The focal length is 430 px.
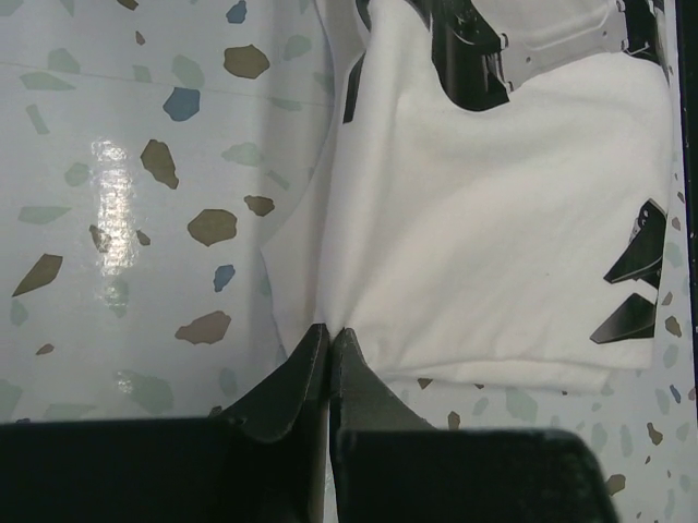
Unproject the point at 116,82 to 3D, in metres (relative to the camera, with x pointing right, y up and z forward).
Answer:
(-0.089, 0.068, 0.157)

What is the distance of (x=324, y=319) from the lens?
0.15 metres

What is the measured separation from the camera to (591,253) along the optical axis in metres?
0.21

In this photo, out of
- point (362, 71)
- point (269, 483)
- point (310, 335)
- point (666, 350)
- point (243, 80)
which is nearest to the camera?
point (269, 483)

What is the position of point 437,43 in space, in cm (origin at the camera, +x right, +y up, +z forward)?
(3.4, 9.2, 17.5)

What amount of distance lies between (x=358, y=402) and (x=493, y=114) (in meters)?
0.15

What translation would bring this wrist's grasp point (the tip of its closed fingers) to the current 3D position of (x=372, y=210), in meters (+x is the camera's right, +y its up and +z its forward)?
(0.014, 0.044, 0.003)

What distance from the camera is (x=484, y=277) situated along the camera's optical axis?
19.5 centimetres

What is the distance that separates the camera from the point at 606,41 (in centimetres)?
21.5

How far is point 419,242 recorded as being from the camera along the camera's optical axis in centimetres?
17.5

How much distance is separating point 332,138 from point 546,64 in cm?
11.0

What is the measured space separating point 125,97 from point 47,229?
0.06 meters

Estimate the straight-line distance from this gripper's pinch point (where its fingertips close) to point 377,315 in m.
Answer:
0.03

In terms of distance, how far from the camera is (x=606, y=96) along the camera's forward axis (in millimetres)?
212

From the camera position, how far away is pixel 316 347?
0.389 feet

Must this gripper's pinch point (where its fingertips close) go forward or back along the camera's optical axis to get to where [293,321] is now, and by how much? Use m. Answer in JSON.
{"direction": "forward", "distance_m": 0.033}

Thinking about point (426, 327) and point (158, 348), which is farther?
point (426, 327)

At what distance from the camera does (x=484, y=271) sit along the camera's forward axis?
19.5 centimetres

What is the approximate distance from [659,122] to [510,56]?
96mm

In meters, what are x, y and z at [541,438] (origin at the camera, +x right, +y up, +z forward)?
(0.014, -0.013, 0.033)

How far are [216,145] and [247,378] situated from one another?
9.5cm

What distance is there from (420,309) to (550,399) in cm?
12.0

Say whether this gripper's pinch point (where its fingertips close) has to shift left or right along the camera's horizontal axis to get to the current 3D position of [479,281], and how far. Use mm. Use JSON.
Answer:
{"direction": "right", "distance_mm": 64}

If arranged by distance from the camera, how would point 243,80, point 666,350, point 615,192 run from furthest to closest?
point 666,350
point 615,192
point 243,80

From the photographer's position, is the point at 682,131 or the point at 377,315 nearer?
the point at 377,315

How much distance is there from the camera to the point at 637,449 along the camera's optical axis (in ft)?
0.89

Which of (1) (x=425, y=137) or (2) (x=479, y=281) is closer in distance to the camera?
(1) (x=425, y=137)
